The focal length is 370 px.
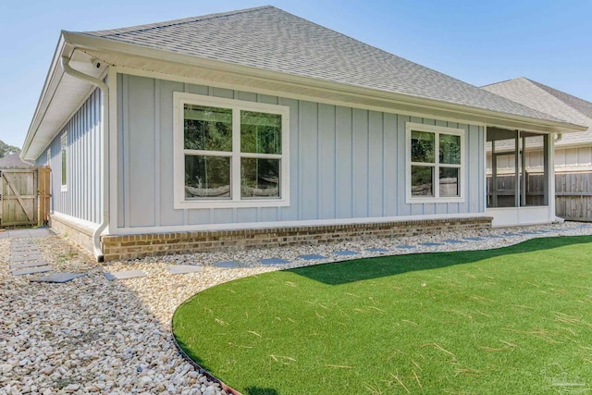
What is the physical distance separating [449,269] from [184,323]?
133 inches

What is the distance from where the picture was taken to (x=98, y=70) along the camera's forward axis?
205 inches

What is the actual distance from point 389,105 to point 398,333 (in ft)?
18.4

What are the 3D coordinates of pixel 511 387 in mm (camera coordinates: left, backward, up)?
(-1095, -1854, -961)

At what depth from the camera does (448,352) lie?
2.26m

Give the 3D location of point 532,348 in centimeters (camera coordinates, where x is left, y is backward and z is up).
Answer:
(-150, -232, -96)

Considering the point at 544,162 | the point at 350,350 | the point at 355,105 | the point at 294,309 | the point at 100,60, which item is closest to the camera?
the point at 350,350

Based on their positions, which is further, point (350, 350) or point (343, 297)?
point (343, 297)

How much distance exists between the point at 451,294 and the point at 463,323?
818mm

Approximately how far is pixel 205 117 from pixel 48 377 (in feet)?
14.1

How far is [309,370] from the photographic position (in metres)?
2.05

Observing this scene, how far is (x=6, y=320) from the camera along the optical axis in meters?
2.87

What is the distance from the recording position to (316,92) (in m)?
6.42

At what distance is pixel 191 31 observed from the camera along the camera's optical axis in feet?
20.4

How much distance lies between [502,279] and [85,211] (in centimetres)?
672

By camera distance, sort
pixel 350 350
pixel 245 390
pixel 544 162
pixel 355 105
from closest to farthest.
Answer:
1. pixel 245 390
2. pixel 350 350
3. pixel 355 105
4. pixel 544 162

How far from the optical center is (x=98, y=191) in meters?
5.63

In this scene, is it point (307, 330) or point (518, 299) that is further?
point (518, 299)

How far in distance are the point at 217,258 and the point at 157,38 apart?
132 inches

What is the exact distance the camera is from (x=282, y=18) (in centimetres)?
912

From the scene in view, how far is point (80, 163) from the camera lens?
7.26m

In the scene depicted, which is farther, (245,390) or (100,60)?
(100,60)

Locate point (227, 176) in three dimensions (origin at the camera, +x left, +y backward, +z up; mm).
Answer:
(1117, -5926, 345)
